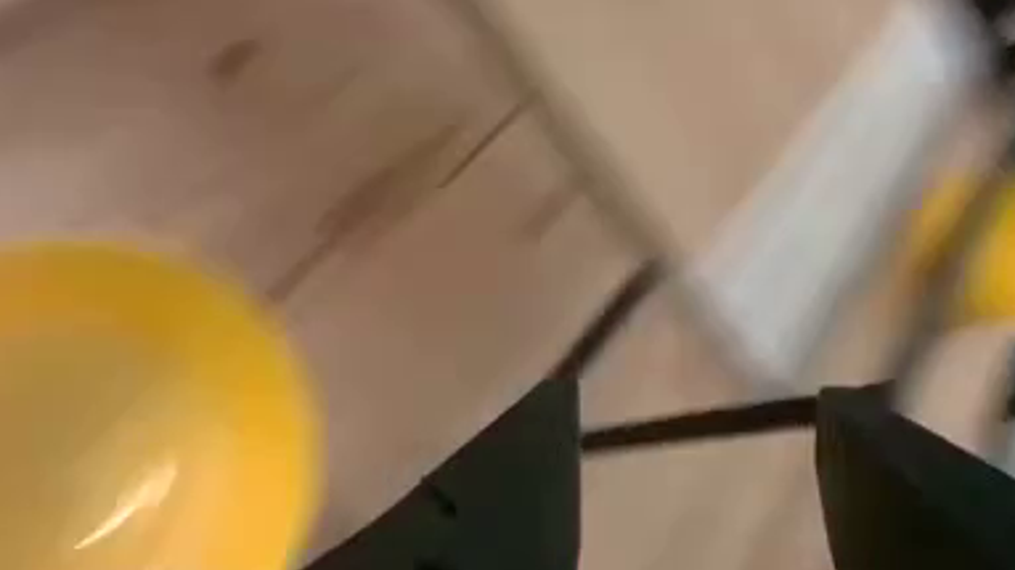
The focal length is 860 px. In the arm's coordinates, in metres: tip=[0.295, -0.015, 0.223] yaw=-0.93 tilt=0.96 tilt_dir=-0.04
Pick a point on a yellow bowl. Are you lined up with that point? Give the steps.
Yellow bowl: pixel (51, 417)
Going straight down, the gripper lands at: (214, 507)
Error right in the image ≈ -0.043 m
Error up in the image ≈ 0.024 m
Image right, in the arm's axes = (cos(yaw), sin(yaw)) = (cos(-0.93), sin(-0.93)) = (0.598, -0.802)
Image up, in the arm's axes = (-sin(yaw), cos(yaw)) = (0.802, 0.598)
Move = error right × image right + error up × image up = -0.043 × (0.598, -0.802) + 0.024 × (0.802, 0.598) = (-0.006, 0.049) m
Target = tip + move = (0.295, -0.015) + (-0.006, 0.049) = (0.289, 0.034) m
Length of the move = √((-0.006)² + 0.049²) = 0.049 m
Lined up (within 0.02 m)? 0.049 ≥ 0.02, so no
